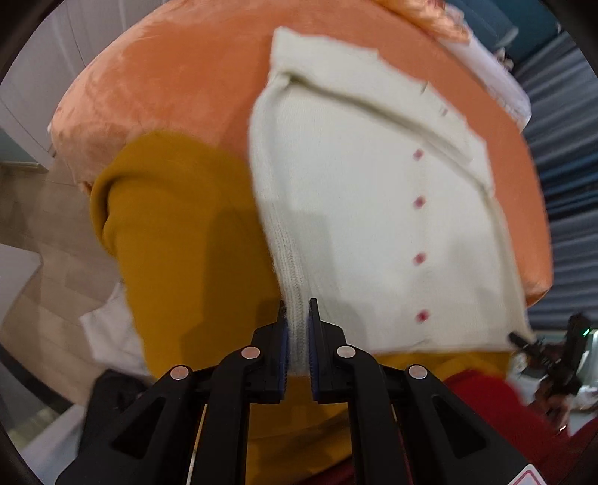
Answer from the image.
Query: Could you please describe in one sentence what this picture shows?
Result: A wide-angle view shows a black gripper at the sleeve of a cream garment laid out on an orange surface and a mustard-coloured cloth, with a second gripper at the right edge.
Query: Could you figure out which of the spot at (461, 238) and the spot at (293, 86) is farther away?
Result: The spot at (461, 238)
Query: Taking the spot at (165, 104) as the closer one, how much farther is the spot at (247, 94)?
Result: 38 millimetres
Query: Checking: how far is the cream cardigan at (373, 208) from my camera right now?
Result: 238 millimetres
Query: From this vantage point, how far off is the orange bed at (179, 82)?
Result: 229 millimetres
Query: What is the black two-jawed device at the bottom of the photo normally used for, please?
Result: Gripping and holding objects
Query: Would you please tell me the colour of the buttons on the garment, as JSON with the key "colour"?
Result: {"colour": "red"}
